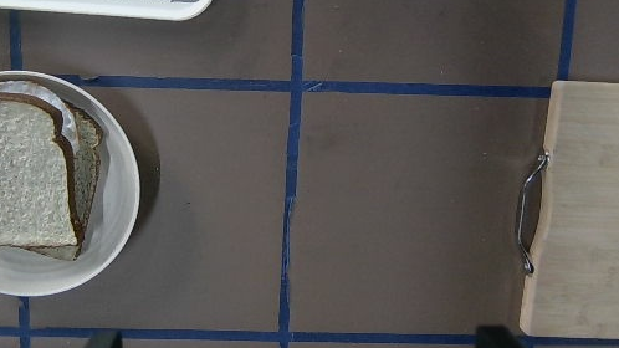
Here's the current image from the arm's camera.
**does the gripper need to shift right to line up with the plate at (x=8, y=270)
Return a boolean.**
False

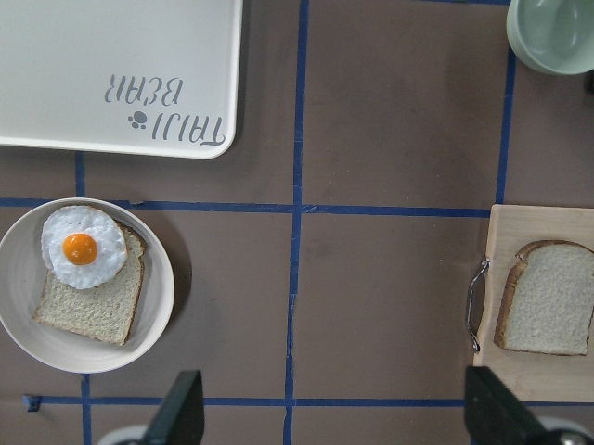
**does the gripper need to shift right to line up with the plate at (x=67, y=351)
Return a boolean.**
False

